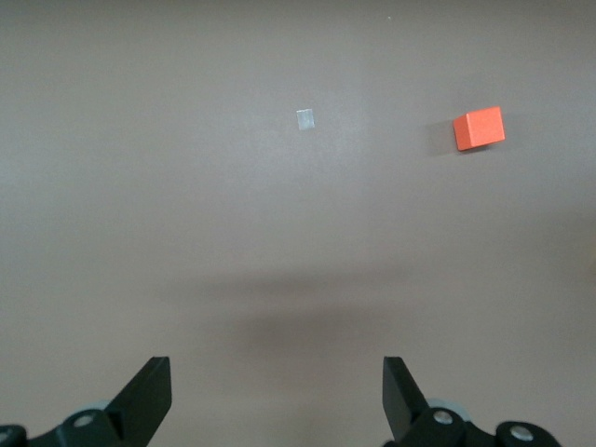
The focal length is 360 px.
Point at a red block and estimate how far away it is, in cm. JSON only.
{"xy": [479, 128], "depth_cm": 52.2}
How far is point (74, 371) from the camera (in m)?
0.594
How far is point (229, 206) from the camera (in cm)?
57.1
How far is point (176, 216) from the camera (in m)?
0.573
